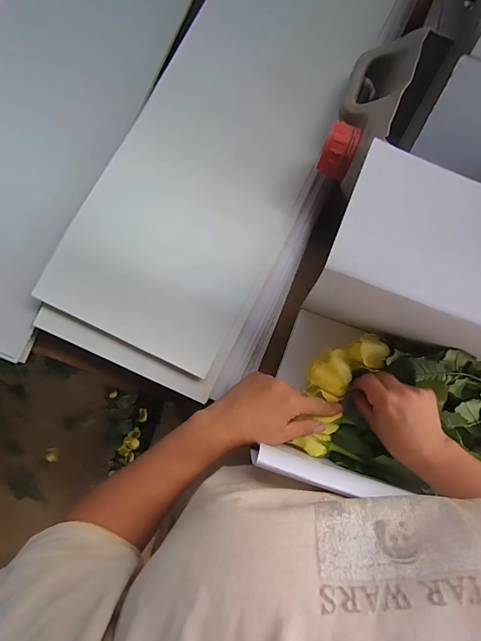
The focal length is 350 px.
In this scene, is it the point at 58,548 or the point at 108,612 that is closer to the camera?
the point at 108,612

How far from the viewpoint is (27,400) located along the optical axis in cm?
133.4

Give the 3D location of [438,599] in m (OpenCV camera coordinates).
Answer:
(0.113, 0.157, 0.177)

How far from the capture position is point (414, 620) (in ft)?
0.562

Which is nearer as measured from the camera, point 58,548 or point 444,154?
point 58,548

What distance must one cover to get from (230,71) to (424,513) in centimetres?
50.5

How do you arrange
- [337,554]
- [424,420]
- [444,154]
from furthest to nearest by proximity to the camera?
[444,154] → [424,420] → [337,554]

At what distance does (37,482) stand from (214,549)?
1.374 metres

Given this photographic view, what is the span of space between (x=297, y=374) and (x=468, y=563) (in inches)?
10.33

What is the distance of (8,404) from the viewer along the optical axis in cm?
133.8

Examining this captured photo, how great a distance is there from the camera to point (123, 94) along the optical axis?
576mm

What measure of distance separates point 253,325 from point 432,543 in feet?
0.884

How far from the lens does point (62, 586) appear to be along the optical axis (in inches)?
9.54

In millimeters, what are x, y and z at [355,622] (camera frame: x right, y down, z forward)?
(63, 161, 173)

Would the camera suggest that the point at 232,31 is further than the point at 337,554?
Yes

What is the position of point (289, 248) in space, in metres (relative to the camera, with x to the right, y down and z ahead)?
(0.066, -0.087, 0.423)

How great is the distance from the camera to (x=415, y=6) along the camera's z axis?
464 mm

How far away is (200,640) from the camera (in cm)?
16.9

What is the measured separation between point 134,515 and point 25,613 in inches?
3.21

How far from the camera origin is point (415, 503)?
0.786 feet

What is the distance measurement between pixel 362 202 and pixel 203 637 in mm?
297

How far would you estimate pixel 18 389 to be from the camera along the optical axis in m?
1.326

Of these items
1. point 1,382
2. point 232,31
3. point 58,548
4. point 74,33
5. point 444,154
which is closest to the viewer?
point 58,548
